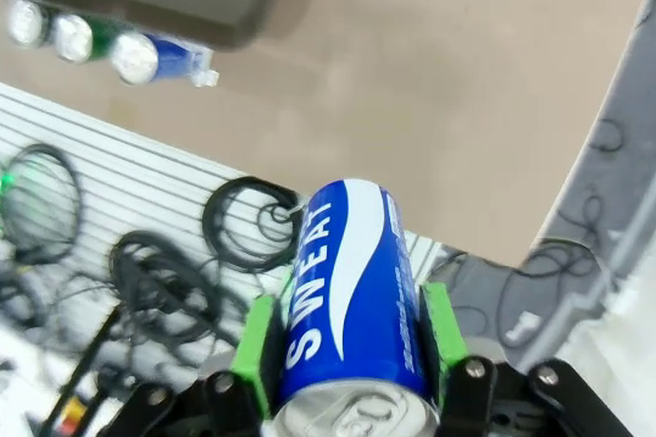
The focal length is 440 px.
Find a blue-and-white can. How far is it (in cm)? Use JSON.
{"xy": [355, 388], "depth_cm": 10.7}
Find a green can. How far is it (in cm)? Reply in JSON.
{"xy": [82, 38], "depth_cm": 34.9}
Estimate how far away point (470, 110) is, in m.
0.533
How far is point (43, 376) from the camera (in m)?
0.768
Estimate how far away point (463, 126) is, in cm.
54.0
